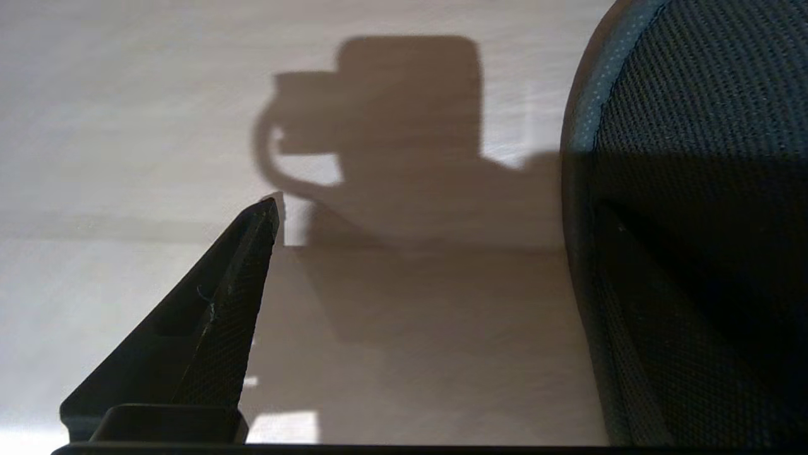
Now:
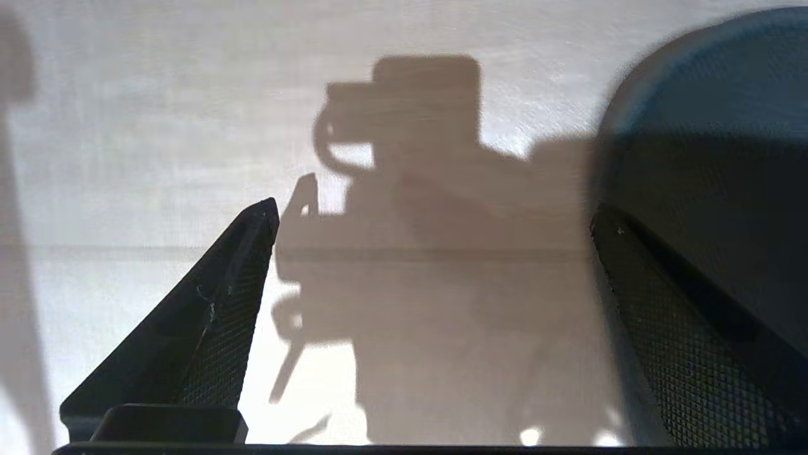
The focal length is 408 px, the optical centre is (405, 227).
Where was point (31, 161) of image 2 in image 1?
out of view
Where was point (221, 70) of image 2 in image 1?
out of view
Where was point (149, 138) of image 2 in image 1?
out of view
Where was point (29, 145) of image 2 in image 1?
out of view
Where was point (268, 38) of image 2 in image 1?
out of view
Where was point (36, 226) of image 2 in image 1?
out of view
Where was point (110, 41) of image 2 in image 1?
out of view
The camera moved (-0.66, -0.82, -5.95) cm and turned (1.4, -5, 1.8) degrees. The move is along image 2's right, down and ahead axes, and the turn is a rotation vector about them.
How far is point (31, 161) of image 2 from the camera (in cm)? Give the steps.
Match in image 1: out of view, so can't triangulate
Depth by eye ~ 18.1 cm
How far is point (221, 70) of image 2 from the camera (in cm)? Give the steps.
Match in image 1: out of view, so can't triangulate
Depth by eye ~ 16.9 cm
